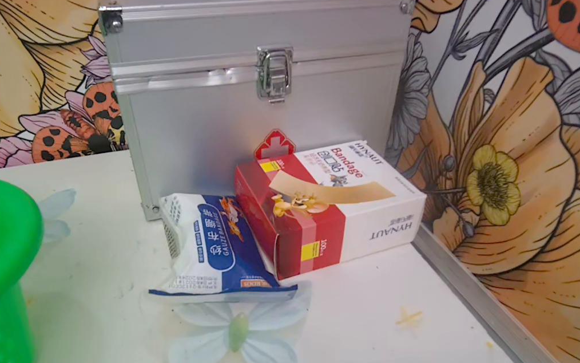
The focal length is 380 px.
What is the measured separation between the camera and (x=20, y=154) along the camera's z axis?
1.458 feet

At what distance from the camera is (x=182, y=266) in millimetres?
264

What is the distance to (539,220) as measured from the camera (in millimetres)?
312

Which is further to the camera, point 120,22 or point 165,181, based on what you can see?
point 165,181

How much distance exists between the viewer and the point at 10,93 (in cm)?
41.9

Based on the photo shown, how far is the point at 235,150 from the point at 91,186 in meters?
0.161

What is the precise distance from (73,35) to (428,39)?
36.4 cm

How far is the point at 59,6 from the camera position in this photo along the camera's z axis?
16.05 inches

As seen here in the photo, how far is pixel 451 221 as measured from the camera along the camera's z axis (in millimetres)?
405

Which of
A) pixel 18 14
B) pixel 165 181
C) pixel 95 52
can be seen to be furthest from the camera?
pixel 95 52

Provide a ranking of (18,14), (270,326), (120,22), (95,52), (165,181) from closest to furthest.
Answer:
(270,326) < (120,22) < (165,181) < (18,14) < (95,52)

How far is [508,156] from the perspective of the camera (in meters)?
0.335

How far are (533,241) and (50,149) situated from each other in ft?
1.665

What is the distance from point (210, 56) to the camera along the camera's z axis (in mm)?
326

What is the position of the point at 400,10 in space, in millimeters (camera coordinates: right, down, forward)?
(96, -135, 370)

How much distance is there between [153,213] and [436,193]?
291mm

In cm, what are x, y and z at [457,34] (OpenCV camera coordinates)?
(15.0, -11.9, 38.1)

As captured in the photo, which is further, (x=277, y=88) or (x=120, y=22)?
(x=277, y=88)

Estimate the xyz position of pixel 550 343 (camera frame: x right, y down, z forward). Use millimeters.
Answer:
(214, 125, 308)

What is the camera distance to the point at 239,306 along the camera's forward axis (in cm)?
27.2

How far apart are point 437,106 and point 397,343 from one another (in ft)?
0.800

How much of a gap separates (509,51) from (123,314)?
1.150 feet

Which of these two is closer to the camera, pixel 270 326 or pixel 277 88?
pixel 270 326
